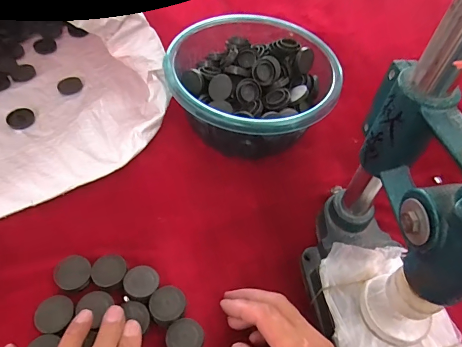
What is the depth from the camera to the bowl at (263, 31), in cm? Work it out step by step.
Edge pixels: (166, 82), (342, 82)
Physical size across the view ≈ 23.0 cm
Size in the image = 342 - 166 = 176 px
Focal length ≈ 370 px
Depth = focal length × physical size / size in the image = 370 × 23.0 / 176 = 48.4 cm
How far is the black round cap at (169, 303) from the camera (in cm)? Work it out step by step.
Edge pixels: (167, 285), (167, 325)
Physical size across the view ≈ 3.8 cm
Size in the image = 325 - 285 = 40 px
Depth = focal length × physical size / size in the image = 370 × 3.8 / 40 = 35.1 cm
